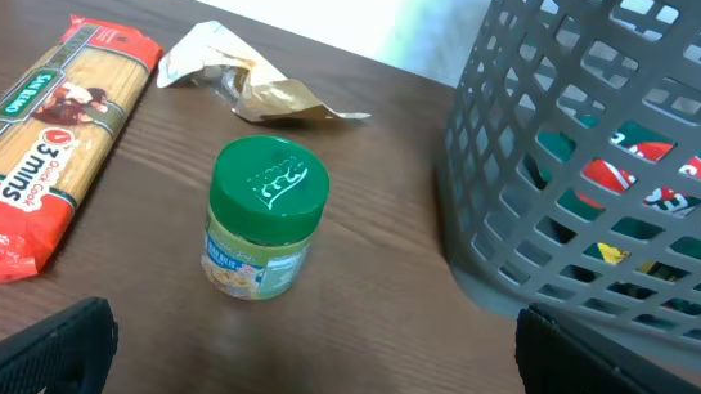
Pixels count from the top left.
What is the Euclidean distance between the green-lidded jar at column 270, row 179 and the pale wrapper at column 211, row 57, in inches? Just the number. 9.0
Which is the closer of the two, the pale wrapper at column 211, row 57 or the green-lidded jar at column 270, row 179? green-lidded jar
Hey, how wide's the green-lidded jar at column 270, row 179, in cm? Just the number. 5.9
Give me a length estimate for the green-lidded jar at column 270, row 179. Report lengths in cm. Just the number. 10.0
